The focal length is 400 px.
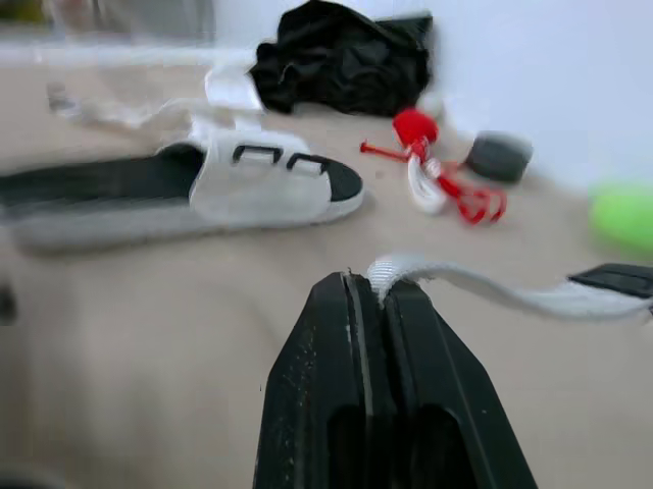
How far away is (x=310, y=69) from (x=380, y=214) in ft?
0.870

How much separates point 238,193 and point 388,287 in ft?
0.669

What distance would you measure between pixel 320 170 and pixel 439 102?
16.20 inches

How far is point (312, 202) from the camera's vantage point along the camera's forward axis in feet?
0.968

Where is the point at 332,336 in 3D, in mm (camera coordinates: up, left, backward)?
(-15, -1, -66)

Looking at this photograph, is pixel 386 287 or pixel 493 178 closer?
pixel 386 287

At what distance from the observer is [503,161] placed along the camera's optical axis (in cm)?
44.8

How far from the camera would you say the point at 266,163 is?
0.260m

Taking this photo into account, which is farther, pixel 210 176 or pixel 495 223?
pixel 495 223

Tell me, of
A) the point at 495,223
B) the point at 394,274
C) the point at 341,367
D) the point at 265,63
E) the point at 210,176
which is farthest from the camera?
the point at 265,63

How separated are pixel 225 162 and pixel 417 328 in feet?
0.662

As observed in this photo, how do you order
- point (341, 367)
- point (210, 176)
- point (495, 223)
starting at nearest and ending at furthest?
point (341, 367) → point (210, 176) → point (495, 223)

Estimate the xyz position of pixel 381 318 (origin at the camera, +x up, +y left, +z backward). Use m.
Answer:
(-0.013, -0.010, -0.073)

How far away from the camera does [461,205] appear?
1.243ft

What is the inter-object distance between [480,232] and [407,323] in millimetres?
312

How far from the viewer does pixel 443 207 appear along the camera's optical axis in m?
0.367

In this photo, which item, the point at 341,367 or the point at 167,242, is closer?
the point at 341,367

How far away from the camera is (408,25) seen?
571 mm

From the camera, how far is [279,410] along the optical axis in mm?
59

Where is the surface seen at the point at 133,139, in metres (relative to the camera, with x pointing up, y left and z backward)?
(0.105, 0.193, -0.393)

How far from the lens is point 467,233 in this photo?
350 millimetres

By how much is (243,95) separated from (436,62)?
37.5cm

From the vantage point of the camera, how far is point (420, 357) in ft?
0.207
